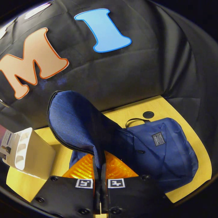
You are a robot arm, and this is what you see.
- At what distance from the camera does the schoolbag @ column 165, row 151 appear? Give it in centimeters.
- 22.7 cm
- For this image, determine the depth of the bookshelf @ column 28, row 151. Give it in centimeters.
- 23.3 cm
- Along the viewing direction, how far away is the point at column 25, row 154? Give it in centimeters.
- 21.0 cm
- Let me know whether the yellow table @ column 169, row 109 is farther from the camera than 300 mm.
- Yes
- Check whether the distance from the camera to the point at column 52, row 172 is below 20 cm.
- No
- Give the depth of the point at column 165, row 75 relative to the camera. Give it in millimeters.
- 416 mm
